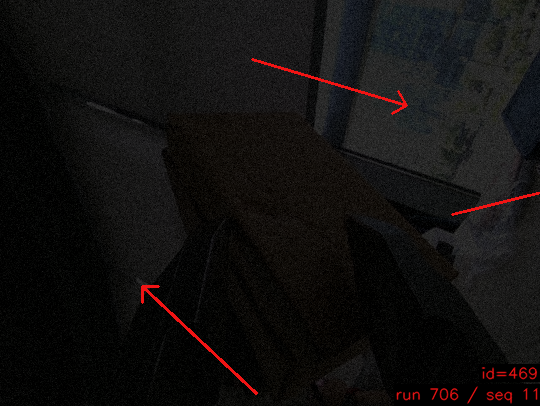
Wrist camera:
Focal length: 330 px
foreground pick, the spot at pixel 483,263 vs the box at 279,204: The box at 279,204
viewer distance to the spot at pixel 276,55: 78.9 cm
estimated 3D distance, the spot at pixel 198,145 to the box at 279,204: 4.0 cm
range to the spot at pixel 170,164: 14.7 cm
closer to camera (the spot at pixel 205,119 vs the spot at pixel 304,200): The spot at pixel 304,200
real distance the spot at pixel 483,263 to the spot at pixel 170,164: 53.0 cm
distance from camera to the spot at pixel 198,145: 12.7 cm
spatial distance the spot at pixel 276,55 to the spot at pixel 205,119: 72.5 cm
